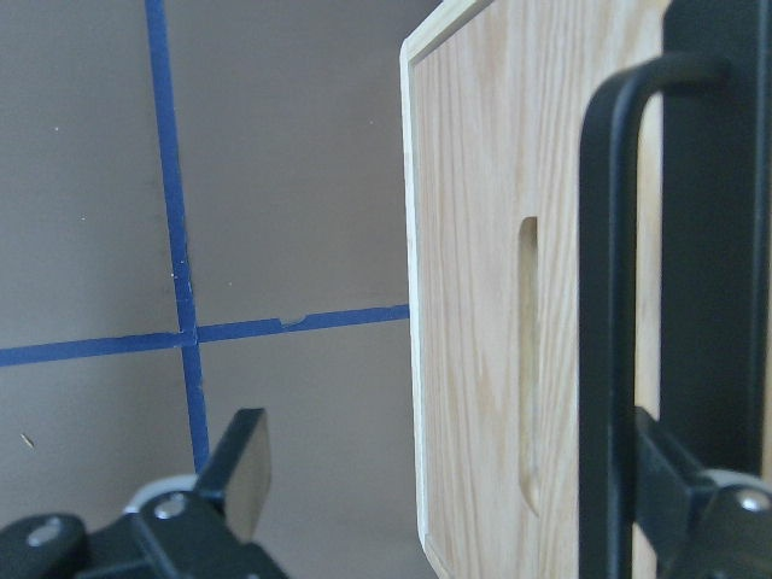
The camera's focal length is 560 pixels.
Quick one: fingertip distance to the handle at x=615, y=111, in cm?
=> ~9.3 cm
